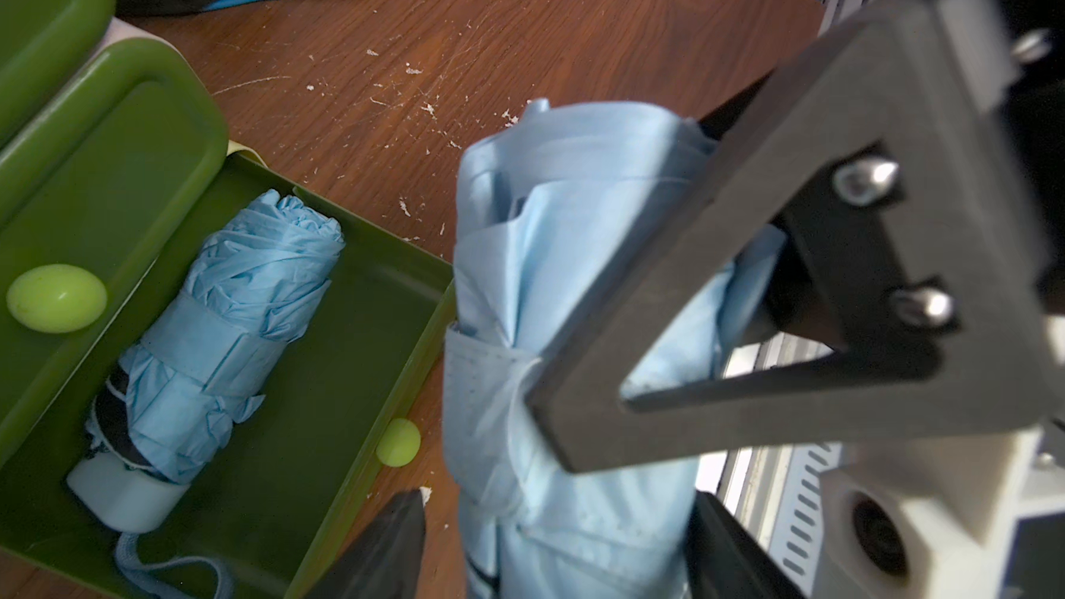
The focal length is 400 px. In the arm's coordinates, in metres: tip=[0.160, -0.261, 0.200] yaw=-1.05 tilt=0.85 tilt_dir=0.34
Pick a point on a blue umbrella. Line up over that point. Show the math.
Blue umbrella: at (528, 230)
Spot straight below the gripper: (546, 501)
Error right in the image ~ -0.010 m
Error up in the image ~ 0.046 m
Image right, in the arm's axes = (cos(yaw), sin(yaw)) = (cos(-1.05), sin(-1.05)) = (0.498, -0.867)
Image up, in the arm's axes = (-sin(yaw), cos(yaw)) = (0.867, 0.498)
Move = error right * image right + error up * image up = -0.010 * (0.498, -0.867) + 0.046 * (0.867, 0.498) = (0.035, 0.032) m
New position = tip + move = (0.160, -0.261) + (0.035, 0.032) = (0.195, -0.229) m
Length of the move = sqrt(0.035**2 + 0.032**2) = 0.047 m
Lined up already (within 0.02 m)? 0.047 >= 0.02, so no
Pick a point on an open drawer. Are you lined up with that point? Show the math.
Open drawer: at (343, 368)
Spot straight below the gripper: (546, 501)
Error right in the image ~ -0.096 m
Error up in the image ~ 0.053 m
Image right, in the arm's axes = (cos(yaw), sin(yaw)) = (cos(-1.05), sin(-1.05)) = (0.498, -0.867)
Image up, in the arm's axes = (-sin(yaw), cos(yaw)) = (0.867, 0.498)
Move = error right * image right + error up * image up = -0.096 * (0.498, -0.867) + 0.053 * (0.867, 0.498) = (-0.002, 0.110) m
New position = tip + move = (0.160, -0.261) + (-0.002, 0.110) = (0.158, -0.151) m
Length of the move = sqrt((-0.002)**2 + 0.110**2) = 0.110 m
Lined up (within 0.02 m)? 0.110 >= 0.02, so no
